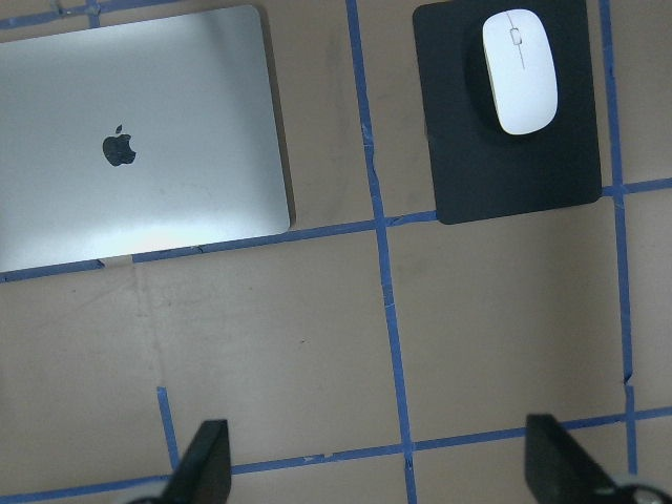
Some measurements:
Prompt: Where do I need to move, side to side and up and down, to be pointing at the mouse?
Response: 15.0 centimeters to the right / 21.1 centimeters up

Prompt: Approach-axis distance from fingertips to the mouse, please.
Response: 30.9 centimeters

